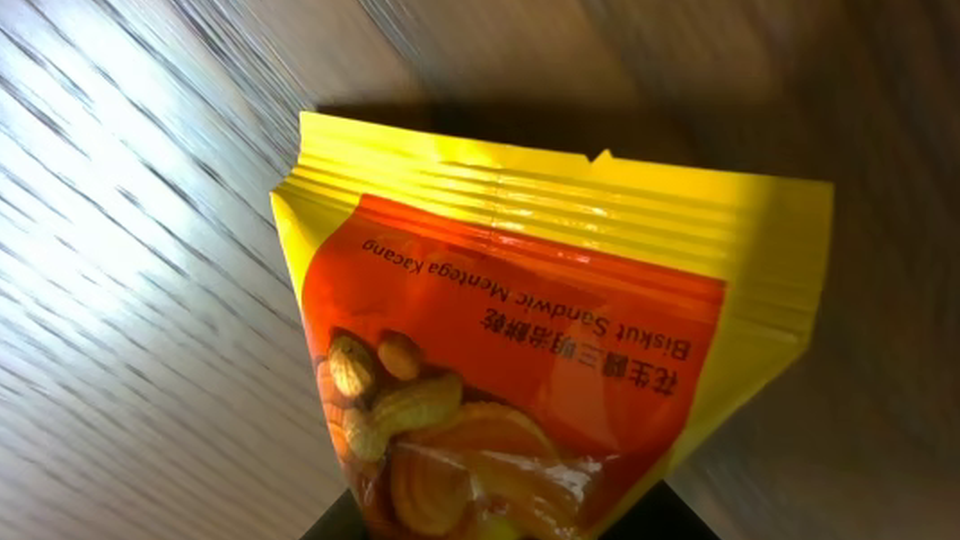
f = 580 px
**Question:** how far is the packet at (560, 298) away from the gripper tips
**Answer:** Around 0.043 metres to the packet at (560, 298).

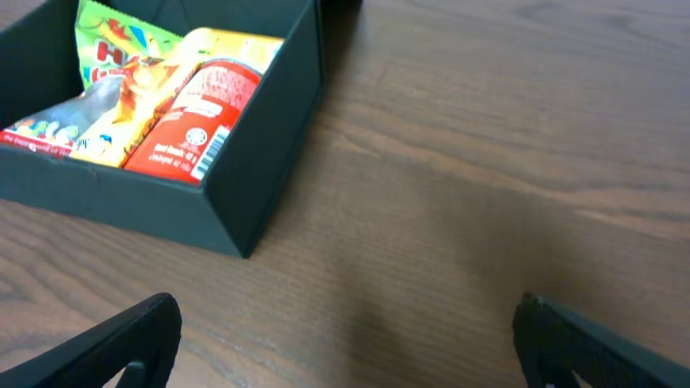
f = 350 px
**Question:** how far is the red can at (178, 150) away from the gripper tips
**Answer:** Around 0.136 metres to the red can at (178, 150).

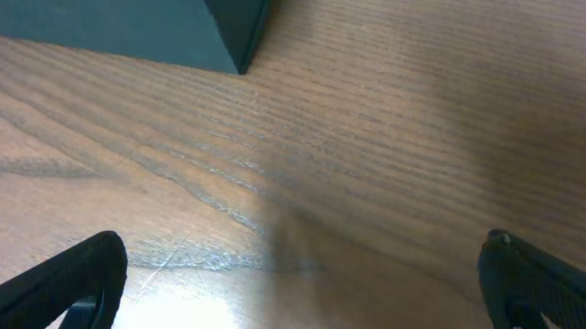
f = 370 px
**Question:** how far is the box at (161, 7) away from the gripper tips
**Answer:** Around 0.116 metres to the box at (161, 7).

